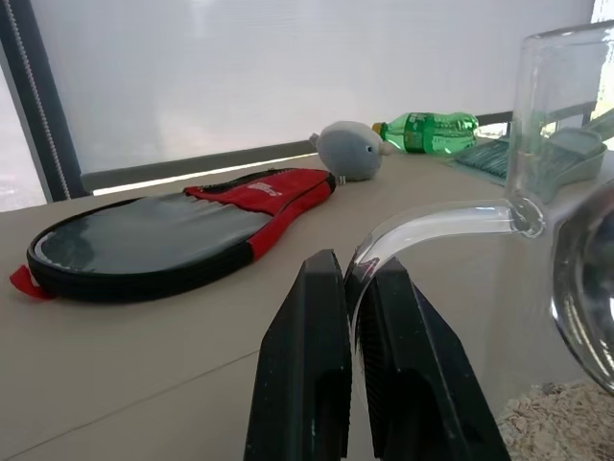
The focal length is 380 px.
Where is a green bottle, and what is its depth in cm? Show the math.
Position in the image: (432, 133)
Opposite edges: (425, 113), (425, 152)
Size in pixels = 152 − 113 = 39 px
Real size ≈ 5.8 cm
Depth = focal length × real size / size in pixels = 380 × 5.8 / 39 = 56.5 cm
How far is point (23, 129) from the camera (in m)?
0.552
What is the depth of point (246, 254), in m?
0.267
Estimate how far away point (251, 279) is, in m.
0.251
